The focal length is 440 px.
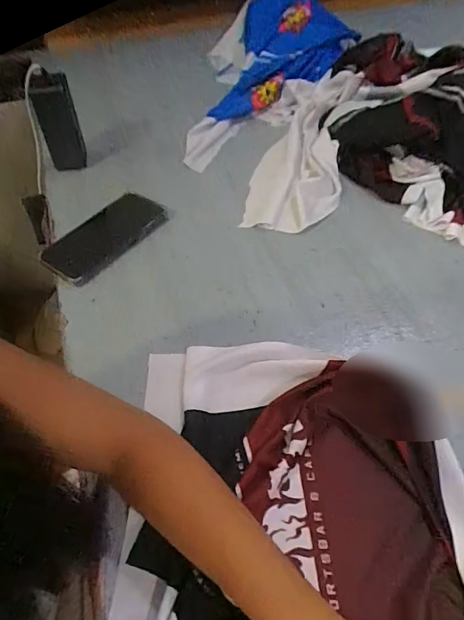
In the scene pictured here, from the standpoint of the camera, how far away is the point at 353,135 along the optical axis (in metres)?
0.697

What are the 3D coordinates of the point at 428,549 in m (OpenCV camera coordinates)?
(0.158, 0.193, 0.355)

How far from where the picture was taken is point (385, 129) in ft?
2.203

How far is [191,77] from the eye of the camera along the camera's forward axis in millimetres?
960

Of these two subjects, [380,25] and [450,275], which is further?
[380,25]

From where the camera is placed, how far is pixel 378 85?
0.773 meters

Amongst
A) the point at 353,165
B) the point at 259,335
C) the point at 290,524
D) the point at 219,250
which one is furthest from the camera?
the point at 353,165

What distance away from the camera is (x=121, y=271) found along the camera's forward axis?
0.551m

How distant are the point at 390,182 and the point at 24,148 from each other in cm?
58.1

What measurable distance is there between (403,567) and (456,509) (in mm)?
65

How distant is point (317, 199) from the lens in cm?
63.6

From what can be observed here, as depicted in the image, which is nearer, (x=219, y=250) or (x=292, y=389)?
(x=292, y=389)

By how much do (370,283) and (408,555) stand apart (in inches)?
11.83

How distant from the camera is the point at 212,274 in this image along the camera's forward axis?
0.558 meters

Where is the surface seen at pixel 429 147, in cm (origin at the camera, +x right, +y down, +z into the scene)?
(29.8, -24.5, 66.3)

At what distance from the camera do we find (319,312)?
514mm

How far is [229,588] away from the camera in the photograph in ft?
0.970

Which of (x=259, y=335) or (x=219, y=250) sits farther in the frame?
(x=219, y=250)

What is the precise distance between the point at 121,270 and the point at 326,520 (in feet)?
1.188

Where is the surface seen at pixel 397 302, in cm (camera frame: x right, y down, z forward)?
(19.3, -0.9, 51.4)

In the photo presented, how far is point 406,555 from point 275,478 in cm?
11.8

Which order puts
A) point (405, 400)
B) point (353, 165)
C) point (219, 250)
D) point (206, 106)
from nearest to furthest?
point (405, 400) → point (219, 250) → point (353, 165) → point (206, 106)

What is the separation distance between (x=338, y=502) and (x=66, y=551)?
0.730ft
